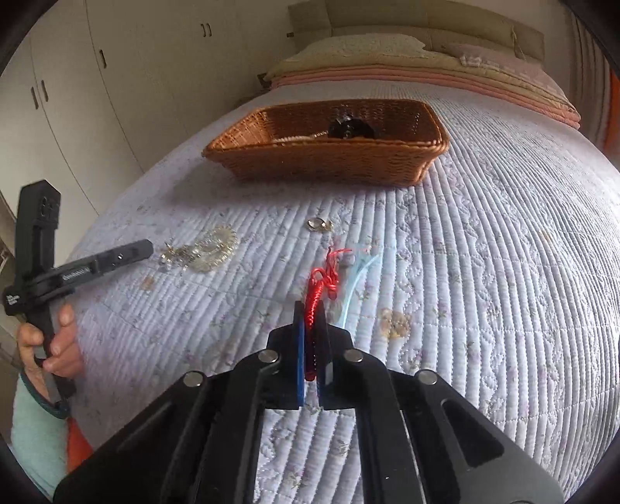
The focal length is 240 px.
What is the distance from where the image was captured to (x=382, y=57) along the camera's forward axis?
2.584 feet

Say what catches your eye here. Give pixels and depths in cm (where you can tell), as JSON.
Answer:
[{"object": "basket", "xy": [326, 163], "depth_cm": 23.7}, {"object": "bedspread", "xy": [484, 271], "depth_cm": 15.4}, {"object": "red cord", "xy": [315, 306]}]

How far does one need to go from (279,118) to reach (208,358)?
0.372 meters

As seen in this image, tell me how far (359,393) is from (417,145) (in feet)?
0.650

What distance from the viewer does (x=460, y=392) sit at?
0.340 ft

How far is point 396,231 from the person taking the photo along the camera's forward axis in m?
0.202

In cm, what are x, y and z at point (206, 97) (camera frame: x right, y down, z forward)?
(-71.0, -107.3, 129.2)

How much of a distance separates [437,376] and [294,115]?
15.74 inches

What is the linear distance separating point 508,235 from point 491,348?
0.121m

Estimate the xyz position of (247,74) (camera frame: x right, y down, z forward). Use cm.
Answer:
(-52.3, -152.3, 158.5)

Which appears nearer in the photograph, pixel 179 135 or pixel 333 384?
pixel 333 384

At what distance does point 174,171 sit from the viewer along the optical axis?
0.413 metres

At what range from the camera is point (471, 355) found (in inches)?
4.61

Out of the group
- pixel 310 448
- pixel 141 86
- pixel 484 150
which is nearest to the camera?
pixel 310 448

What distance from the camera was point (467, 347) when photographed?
0.399 feet

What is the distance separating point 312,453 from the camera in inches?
3.92

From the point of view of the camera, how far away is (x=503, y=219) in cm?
18.5

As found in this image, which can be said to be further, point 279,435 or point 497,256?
point 497,256
